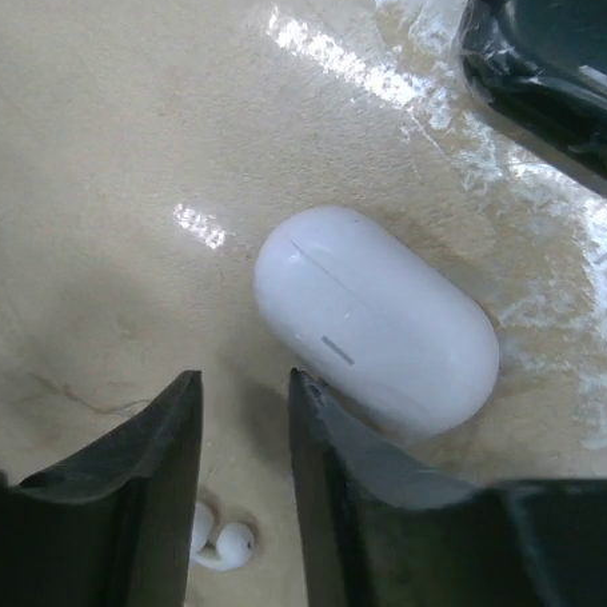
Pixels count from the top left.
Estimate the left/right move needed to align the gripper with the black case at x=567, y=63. My estimate is 6.3 centimetres right.
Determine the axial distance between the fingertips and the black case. Something like 2.0 centimetres.
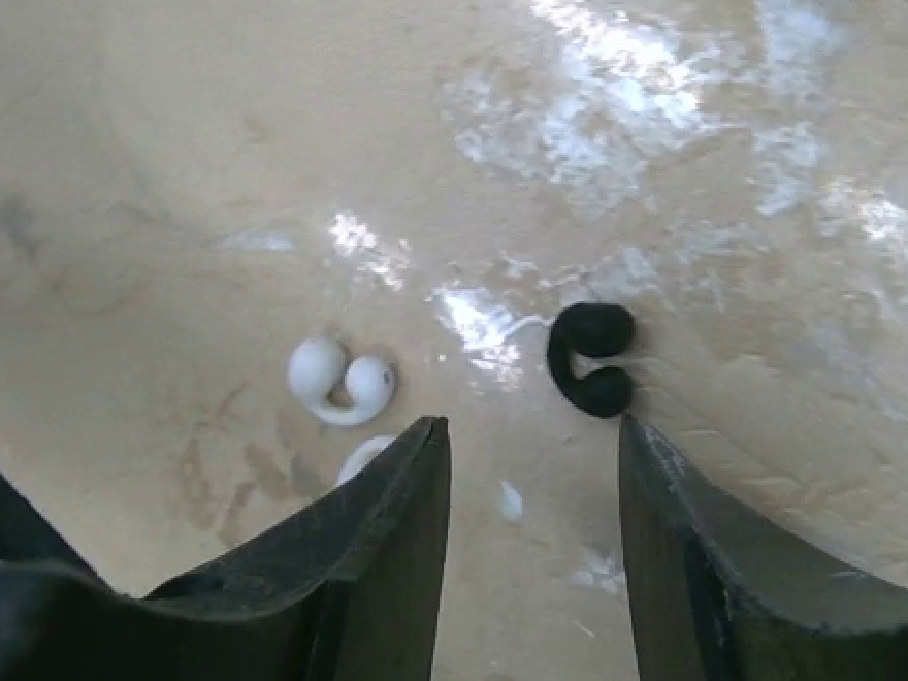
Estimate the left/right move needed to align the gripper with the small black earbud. My estimate is 1.3 centimetres right.
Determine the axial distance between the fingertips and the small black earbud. Something like 4.2 centimetres.
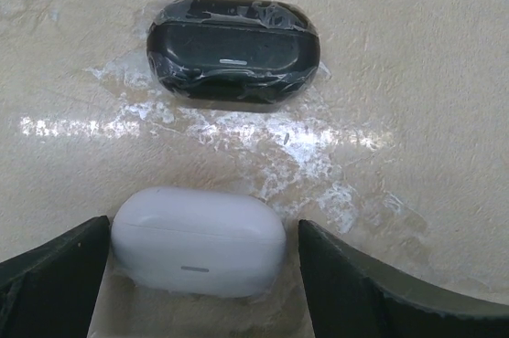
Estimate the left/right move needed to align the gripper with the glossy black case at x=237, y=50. My estimate is 1.4 centimetres right.
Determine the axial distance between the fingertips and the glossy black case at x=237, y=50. Something like 3.7 centimetres.
